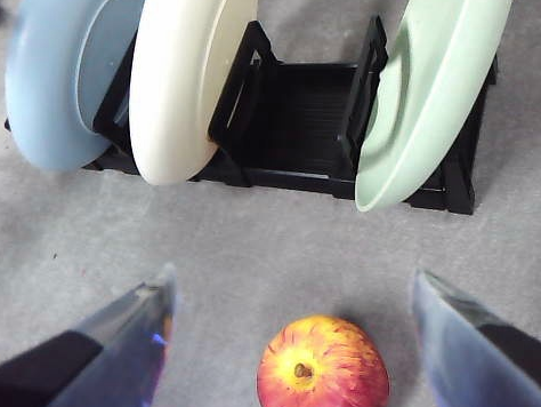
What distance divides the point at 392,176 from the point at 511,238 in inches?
5.05

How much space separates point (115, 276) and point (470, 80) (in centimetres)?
33.1

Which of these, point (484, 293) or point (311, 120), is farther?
point (311, 120)

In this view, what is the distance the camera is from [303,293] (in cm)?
36.7

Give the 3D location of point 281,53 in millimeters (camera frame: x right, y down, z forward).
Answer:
(10, -140, 474)

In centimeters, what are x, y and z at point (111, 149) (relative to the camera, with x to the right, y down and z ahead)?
(-14.4, -5.0, 47.4)

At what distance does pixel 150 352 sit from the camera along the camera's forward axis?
0.114 metres

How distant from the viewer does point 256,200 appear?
0.416 metres

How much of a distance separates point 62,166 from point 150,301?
342mm

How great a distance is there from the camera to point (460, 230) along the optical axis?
338 mm

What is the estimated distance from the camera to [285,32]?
1.583ft

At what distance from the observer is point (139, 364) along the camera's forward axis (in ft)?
0.355

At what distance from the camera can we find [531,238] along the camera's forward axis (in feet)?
1.041

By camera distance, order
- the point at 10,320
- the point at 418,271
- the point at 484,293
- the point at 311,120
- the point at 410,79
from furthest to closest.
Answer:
the point at 10,320, the point at 311,120, the point at 410,79, the point at 418,271, the point at 484,293

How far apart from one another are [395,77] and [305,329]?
0.662 feet

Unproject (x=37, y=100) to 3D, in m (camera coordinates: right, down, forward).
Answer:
(-0.159, -0.071, 0.358)

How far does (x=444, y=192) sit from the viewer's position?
1.086ft

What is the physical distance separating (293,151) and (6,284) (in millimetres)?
297

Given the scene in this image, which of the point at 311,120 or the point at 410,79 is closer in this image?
the point at 410,79

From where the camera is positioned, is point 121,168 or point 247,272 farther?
point 121,168

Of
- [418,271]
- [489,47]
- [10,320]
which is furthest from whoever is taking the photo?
[10,320]

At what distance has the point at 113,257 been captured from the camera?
0.452 metres

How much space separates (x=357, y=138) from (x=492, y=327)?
0.869ft
